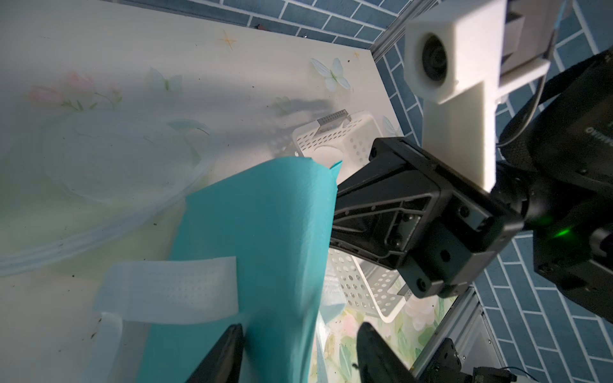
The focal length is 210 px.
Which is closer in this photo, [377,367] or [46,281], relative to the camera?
[377,367]

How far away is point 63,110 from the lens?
0.243 meters

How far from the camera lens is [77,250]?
223 millimetres

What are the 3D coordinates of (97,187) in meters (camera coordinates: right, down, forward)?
(-0.229, -0.019, 0.243)

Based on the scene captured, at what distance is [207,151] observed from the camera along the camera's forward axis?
0.317 meters

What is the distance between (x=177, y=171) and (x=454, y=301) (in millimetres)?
734

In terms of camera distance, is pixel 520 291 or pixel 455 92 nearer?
pixel 455 92

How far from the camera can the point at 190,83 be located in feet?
1.076

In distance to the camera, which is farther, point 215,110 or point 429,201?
point 215,110

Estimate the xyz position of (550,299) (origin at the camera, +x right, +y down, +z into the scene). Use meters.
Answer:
(0.615, 0.213, 0.523)

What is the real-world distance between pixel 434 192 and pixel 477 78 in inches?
1.99

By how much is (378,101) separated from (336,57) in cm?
16.1

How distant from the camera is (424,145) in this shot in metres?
0.141

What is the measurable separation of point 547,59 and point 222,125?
1.119 feet

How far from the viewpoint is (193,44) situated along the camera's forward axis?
13.58 inches

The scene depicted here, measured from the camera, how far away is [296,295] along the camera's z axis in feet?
0.285

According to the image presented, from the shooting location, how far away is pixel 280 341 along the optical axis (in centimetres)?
8.4
